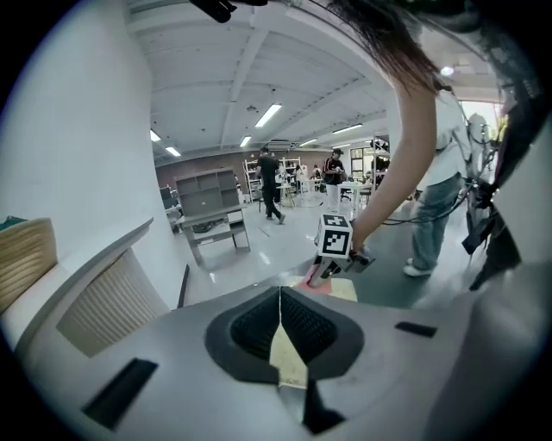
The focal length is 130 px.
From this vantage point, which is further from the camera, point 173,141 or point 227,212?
point 173,141

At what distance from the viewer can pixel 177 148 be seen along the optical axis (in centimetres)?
374.1

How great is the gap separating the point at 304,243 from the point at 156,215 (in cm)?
206.3

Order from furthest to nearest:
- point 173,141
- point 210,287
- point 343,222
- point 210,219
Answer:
1. point 173,141
2. point 210,219
3. point 210,287
4. point 343,222

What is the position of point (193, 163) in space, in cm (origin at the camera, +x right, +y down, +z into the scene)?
(-327.7, -229.4, 435.9)

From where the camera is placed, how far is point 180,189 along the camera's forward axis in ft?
5.39

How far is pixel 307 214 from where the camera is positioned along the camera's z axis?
347.9cm

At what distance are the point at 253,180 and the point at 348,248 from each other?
512.5cm

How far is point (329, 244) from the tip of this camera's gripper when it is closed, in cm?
18.0

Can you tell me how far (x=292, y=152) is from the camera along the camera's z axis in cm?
469.7

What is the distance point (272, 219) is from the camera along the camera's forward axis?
10.986 feet

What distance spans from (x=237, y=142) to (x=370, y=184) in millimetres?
4847

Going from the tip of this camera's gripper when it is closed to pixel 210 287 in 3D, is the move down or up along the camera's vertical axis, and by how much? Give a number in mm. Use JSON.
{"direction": "down", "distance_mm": 739}

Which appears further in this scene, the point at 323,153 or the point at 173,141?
the point at 323,153

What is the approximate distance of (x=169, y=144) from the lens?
3.20m

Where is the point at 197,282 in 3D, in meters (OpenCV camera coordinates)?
(-1.023, 0.792, 1.444)

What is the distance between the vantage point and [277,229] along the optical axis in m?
2.72

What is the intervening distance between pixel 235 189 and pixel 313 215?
2143 millimetres

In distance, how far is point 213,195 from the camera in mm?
1866

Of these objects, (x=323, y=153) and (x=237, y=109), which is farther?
(x=323, y=153)

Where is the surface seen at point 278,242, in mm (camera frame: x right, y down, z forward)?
(22, 370, 2232)

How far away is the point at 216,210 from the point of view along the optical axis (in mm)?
1843

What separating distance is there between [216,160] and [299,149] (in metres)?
3.30

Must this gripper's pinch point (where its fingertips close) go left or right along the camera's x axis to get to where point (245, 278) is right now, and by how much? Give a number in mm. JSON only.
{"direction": "left", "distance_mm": 390}

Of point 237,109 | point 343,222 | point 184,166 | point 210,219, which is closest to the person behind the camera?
point 343,222

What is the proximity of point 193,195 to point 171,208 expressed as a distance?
183.0cm

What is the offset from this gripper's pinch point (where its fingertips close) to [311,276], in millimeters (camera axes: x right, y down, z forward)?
(88, 98, 226)
